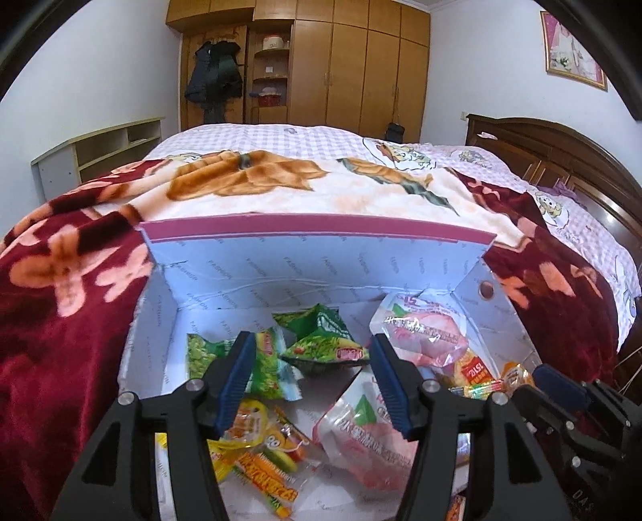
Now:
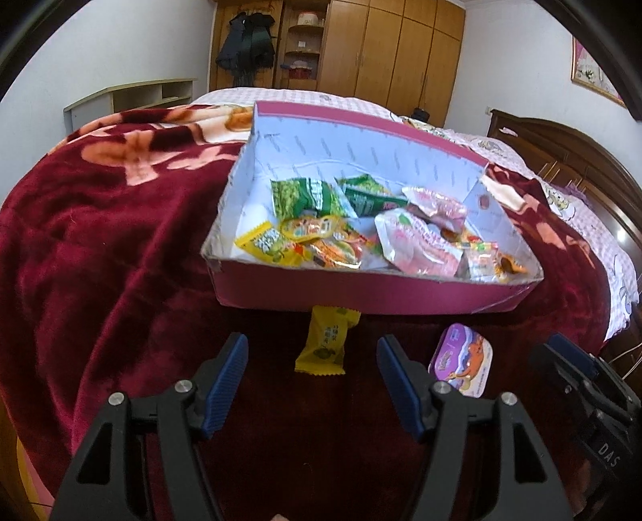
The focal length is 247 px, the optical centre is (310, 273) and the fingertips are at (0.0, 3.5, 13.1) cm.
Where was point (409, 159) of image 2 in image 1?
[382, 258]
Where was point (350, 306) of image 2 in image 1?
out of view
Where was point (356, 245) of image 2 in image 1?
[295, 453]
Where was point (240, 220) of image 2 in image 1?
[163, 390]
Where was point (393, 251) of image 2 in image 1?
[346, 462]
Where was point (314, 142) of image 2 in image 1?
[237, 263]
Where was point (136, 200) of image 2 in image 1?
[61, 350]
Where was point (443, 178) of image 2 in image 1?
[432, 269]
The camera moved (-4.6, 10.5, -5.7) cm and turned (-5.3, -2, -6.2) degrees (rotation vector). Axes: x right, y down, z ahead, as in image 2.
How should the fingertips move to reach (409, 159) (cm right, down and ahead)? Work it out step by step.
In image 1: (382, 258)
Lens distortion: too large to triangulate
Depth ≈ 23.5 cm
Right of the camera ≈ 10.9 cm
Down from the camera ≈ -12.7 cm
Offset = (right, down, depth) − fingertips = (10.9, -12.7, 23.5) − (0.0, 3.5, 13.1) = (10.9, -16.2, 10.4) cm
If I closed now, would that point be between the fingertips? no
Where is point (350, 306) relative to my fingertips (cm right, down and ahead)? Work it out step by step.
In image 1: out of view, so can't triangulate
Depth ≈ 15.0 cm
Right of the camera = (x − centre x) × depth / focal length = (350 − 310) × 15.0 / 247 = 2.4 cm
Down from the camera = (y − centre y) × depth / focal length = (306 − 273) × 15.0 / 247 = 2.0 cm
Offset = (right, down, depth) − fingertips = (2.4, 2.0, 15.0) − (0.0, 3.5, 13.1) = (2.4, -1.5, 1.9) cm
If I closed now, would that point be between the fingertips? no
